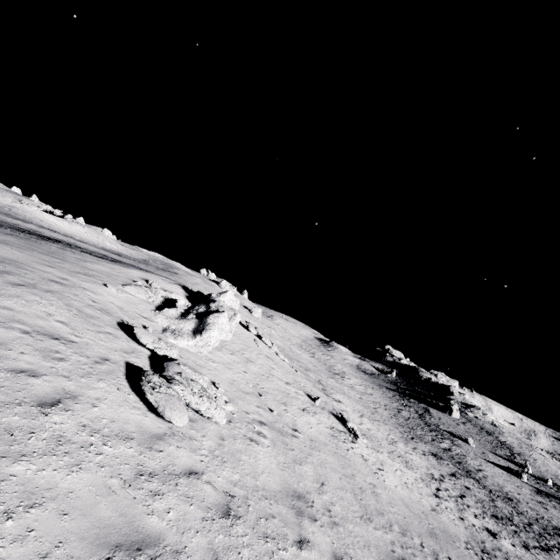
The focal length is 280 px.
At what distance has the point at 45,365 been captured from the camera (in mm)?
6492

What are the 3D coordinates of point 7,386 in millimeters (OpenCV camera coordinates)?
(-5145, 2007, 5285)

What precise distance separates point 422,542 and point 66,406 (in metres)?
13.8

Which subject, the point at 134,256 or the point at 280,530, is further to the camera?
the point at 134,256

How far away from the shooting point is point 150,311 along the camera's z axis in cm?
1498

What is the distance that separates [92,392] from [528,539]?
29717 millimetres

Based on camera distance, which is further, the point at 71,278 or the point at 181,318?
the point at 181,318

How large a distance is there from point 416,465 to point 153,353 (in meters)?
25.4

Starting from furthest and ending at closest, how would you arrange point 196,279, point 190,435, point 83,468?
point 196,279
point 190,435
point 83,468

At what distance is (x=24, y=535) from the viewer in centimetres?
333

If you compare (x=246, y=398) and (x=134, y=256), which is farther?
(x=134, y=256)

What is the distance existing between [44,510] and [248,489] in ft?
15.8

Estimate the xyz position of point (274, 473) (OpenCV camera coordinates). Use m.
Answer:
(-0.18, 6.14, 8.88)

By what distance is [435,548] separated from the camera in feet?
37.2

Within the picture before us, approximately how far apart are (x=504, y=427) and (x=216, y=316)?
286 feet

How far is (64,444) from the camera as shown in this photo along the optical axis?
4863 mm

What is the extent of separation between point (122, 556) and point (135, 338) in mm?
8243

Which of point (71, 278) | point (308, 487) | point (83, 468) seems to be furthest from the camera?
point (71, 278)

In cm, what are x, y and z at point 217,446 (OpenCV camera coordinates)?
(-180, 479, 804)

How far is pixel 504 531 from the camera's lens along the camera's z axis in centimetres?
1889

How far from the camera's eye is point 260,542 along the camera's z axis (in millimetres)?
5715

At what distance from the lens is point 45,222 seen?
37.5 m

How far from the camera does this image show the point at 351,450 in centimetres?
1703
